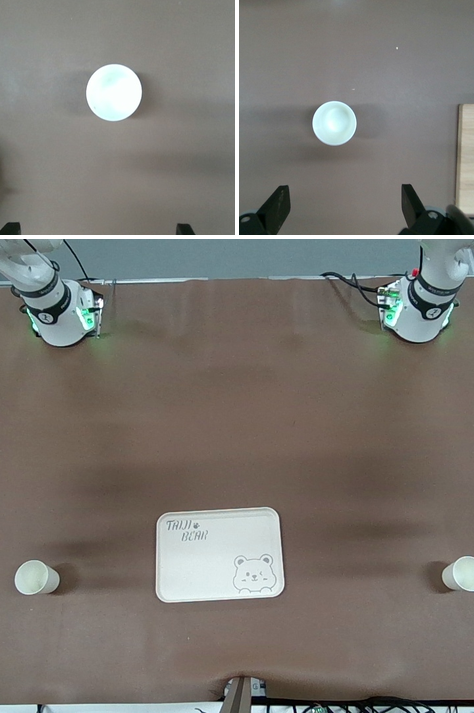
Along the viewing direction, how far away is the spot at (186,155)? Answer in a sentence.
I'd say 0.46 m.
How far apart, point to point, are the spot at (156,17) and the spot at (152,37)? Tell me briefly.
Best guess: 0.03 m.
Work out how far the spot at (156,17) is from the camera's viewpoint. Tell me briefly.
Approximately 0.44 m.
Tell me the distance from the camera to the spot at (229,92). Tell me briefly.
0.45 m, roughly.
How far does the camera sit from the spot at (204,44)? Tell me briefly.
Estimated at 0.44 m.
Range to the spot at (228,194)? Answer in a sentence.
The camera is 0.46 m from the spot at (228,194).
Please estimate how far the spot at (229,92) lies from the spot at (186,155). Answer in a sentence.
It's about 0.13 m.
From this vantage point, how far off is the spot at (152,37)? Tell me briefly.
Roughly 0.44 m from the viewpoint.
